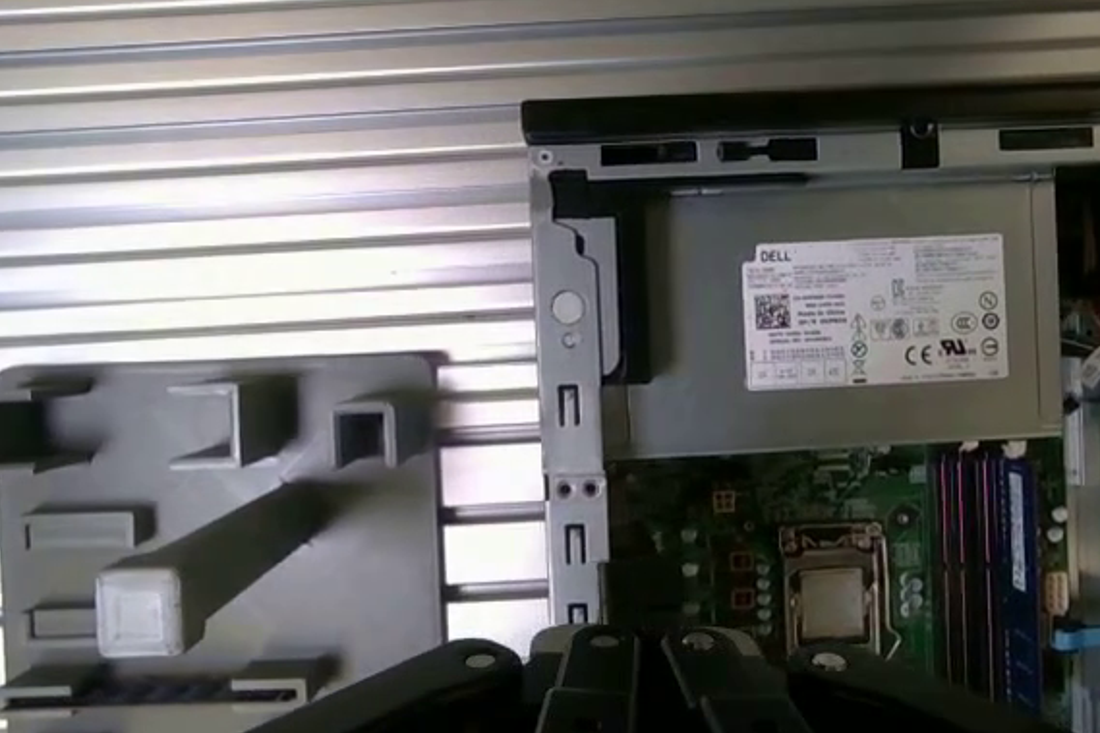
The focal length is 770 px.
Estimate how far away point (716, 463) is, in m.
0.366
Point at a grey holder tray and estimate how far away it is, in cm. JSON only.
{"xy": [221, 528], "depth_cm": 29.0}
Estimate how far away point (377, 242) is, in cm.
37.7
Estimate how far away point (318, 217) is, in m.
0.377
